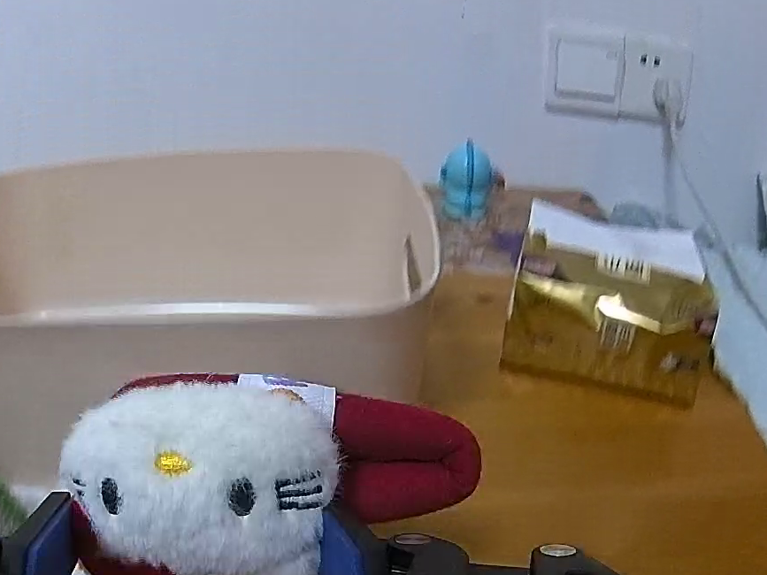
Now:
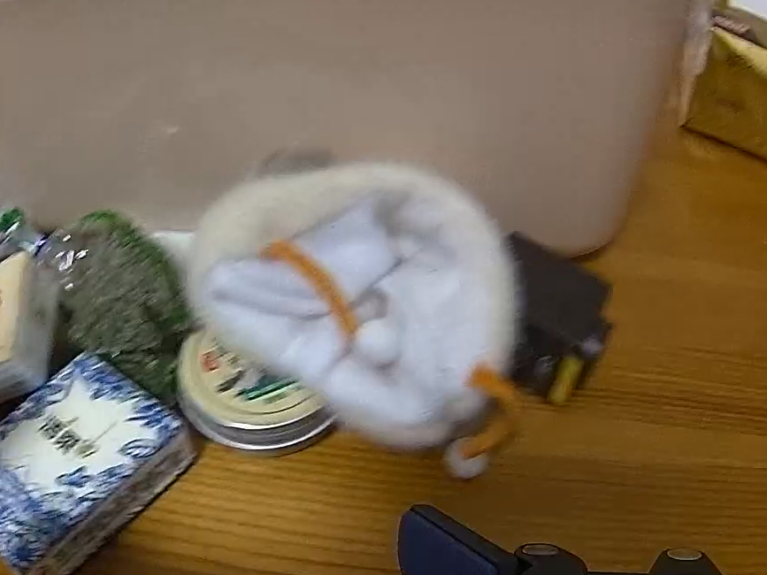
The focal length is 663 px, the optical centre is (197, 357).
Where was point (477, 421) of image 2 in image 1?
out of view
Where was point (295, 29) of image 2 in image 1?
[109, 364]
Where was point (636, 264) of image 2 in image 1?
hidden
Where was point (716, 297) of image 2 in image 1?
[491, 524]
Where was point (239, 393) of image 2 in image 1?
out of view
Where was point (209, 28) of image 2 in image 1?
[52, 361]
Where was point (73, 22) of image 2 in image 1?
out of view
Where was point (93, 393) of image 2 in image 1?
out of view
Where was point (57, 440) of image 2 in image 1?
out of view
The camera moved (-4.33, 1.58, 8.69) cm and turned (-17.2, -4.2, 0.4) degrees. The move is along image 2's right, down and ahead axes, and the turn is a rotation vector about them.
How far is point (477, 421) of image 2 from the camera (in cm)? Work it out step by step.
Same point in image 1: out of view, so can't triangulate
Estimated depth ~ 16.3 cm
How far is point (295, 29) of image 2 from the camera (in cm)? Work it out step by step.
Same point in image 1: (109, 364)
Lens distortion: too large to triangulate
Estimated depth ~ 16.5 cm
